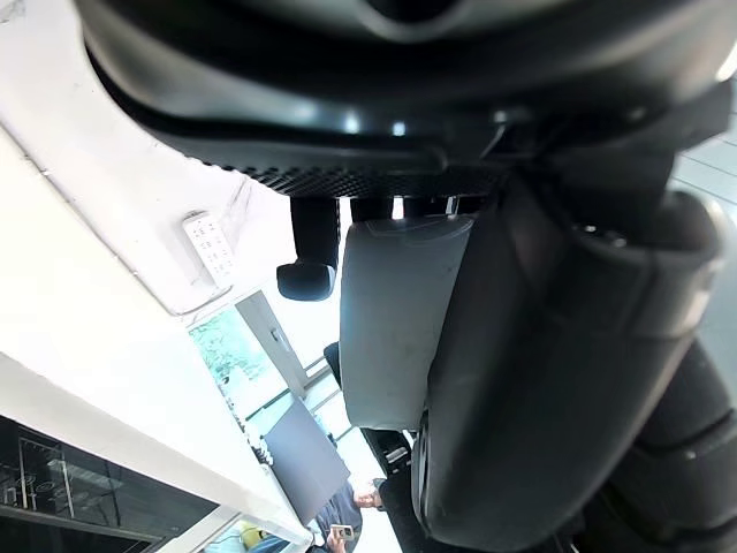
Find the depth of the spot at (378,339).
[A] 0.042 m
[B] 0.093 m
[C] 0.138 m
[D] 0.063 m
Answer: [B]
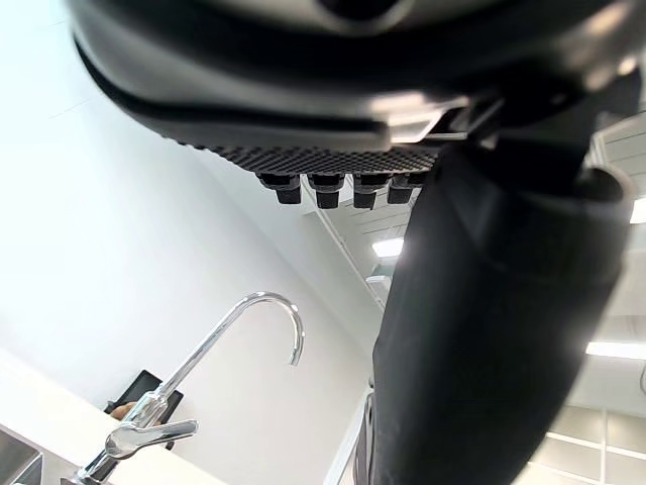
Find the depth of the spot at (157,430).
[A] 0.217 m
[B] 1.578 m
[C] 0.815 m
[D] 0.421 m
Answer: [D]
